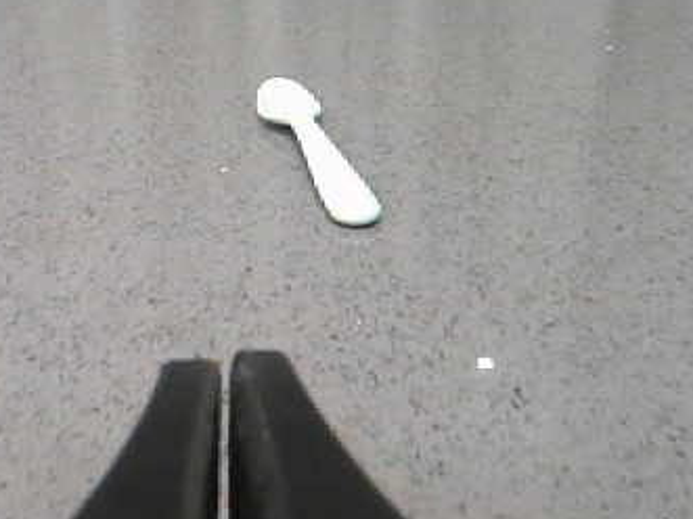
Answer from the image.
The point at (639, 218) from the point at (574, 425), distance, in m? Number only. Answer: 0.151
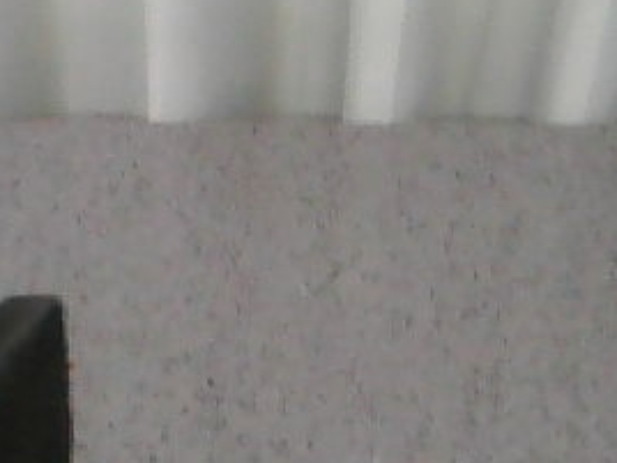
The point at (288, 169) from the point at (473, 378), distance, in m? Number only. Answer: 0.181
